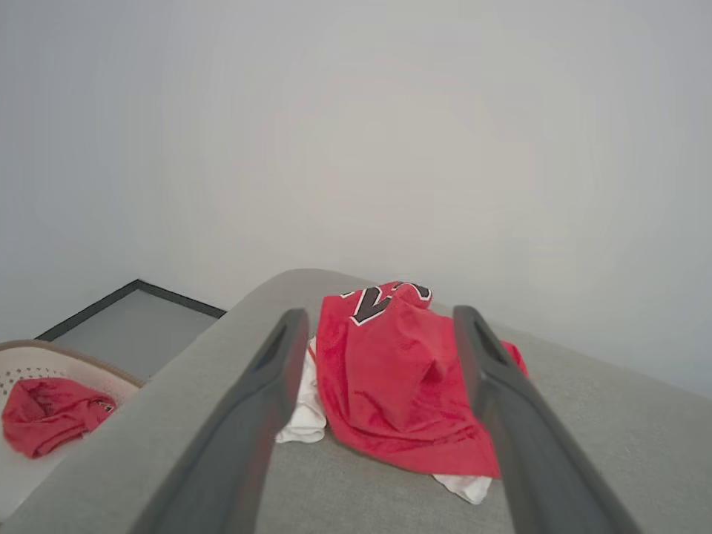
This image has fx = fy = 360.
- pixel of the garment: (394, 379)
